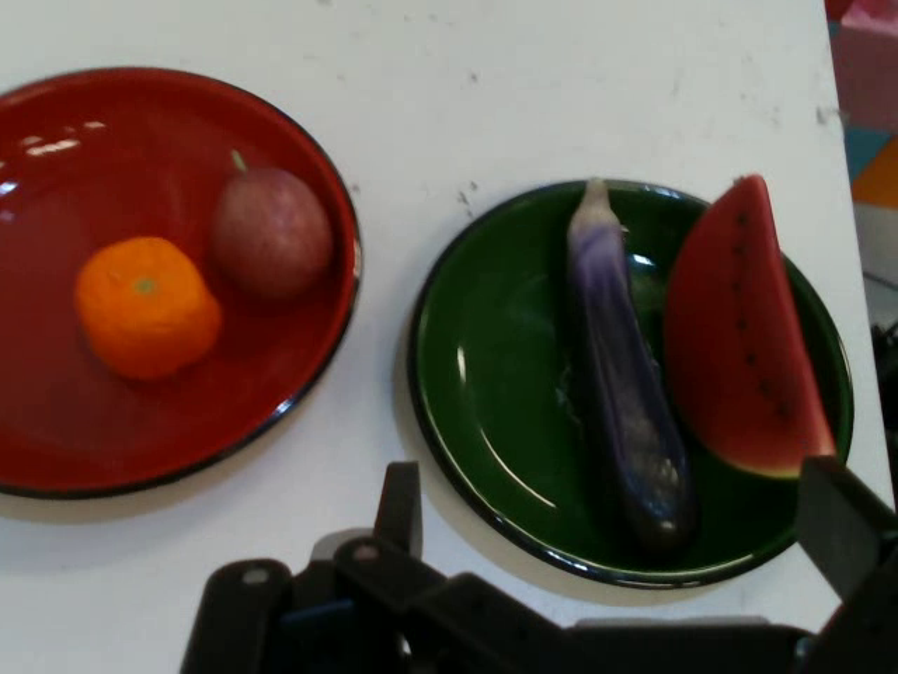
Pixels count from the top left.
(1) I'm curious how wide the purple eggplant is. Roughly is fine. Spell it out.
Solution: Four centimetres
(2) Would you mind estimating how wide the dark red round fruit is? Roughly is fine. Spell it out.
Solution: Six centimetres
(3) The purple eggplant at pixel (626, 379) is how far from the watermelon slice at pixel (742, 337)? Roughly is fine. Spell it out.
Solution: Six centimetres
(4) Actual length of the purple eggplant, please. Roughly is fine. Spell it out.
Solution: Eighteen centimetres
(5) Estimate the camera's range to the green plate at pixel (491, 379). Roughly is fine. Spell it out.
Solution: Forty-five centimetres
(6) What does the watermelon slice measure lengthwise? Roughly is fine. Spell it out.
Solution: Fourteen centimetres
